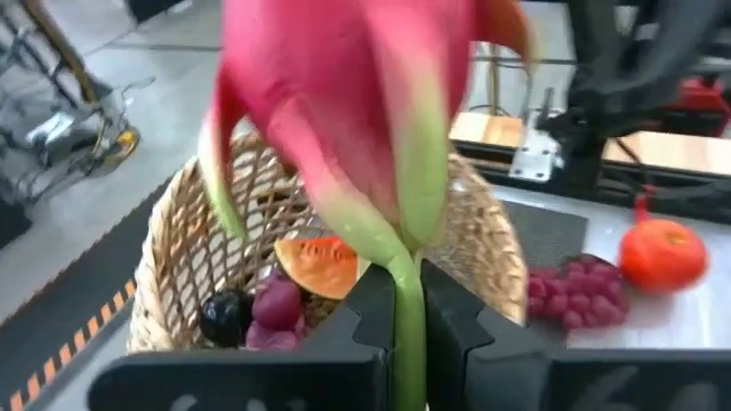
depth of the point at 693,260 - 351 mm.
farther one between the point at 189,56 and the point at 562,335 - The point at 189,56.
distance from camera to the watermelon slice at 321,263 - 366 mm.
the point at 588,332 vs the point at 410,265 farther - The point at 588,332.
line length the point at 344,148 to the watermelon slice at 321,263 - 282 mm.
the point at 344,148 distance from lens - 96 mm.
